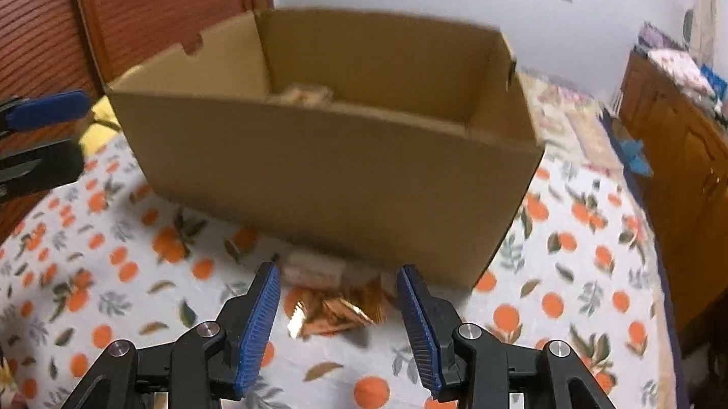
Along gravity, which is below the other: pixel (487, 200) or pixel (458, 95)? Pixel (458, 95) is lower.
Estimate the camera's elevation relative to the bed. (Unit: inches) The camera is at 7.5 inches.
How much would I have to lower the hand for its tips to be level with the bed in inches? I'd estimate 3.0 inches.
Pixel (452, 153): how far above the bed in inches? Its height is 4.4 inches.
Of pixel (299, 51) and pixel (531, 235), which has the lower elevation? It's pixel (531, 235).
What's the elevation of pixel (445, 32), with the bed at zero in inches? Its height is 4.2 inches.
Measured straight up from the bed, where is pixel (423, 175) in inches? Its height is 3.8 inches.
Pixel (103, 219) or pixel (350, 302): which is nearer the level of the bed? It's pixel (103, 219).
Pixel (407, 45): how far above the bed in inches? Its height is 3.3 inches.
